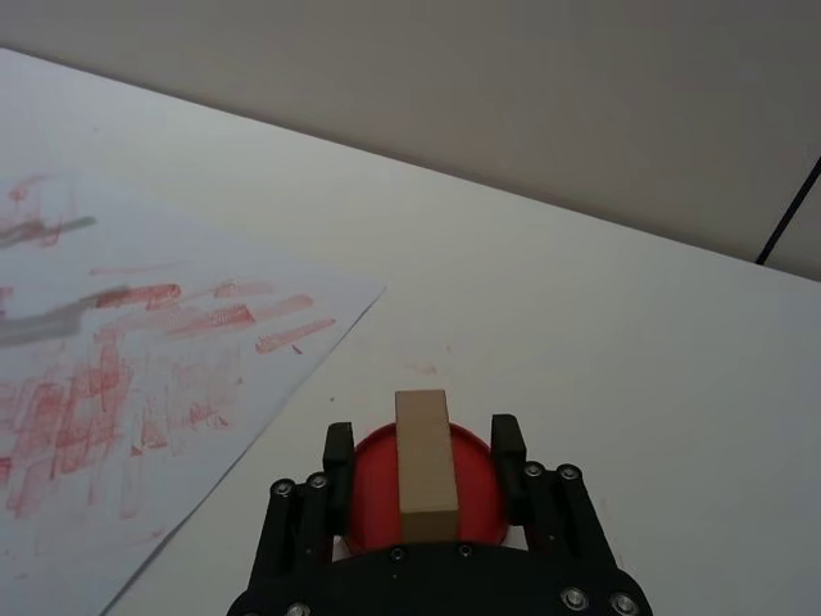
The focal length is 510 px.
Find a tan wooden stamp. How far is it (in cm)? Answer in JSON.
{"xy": [425, 462], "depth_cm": 15.3}
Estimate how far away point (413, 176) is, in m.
0.383
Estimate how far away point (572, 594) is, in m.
0.098
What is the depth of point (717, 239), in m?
0.326
